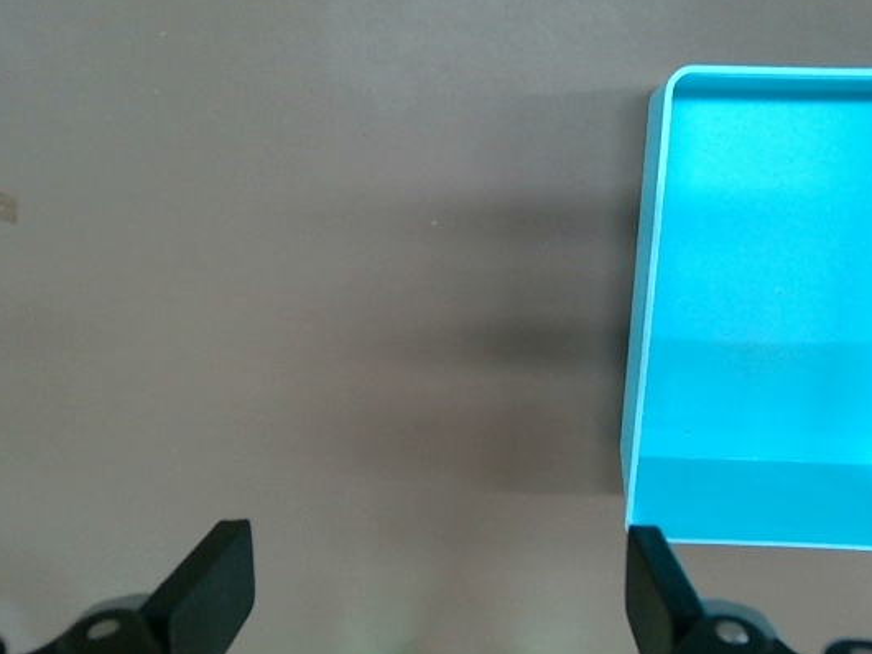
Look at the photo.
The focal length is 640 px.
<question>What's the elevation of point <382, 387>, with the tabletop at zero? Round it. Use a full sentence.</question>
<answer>Measured up from the tabletop, point <382, 387> is at 0.00 m.</answer>
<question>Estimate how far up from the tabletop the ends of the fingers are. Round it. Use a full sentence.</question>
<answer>To bring its tips level with the tabletop, the hand must descend 0.35 m.</answer>
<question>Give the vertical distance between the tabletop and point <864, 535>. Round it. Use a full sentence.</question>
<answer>Relative to the tabletop, the height of point <864, 535> is 0.09 m.</answer>
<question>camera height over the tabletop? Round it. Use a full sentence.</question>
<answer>The camera is 0.48 m above the tabletop.</answer>
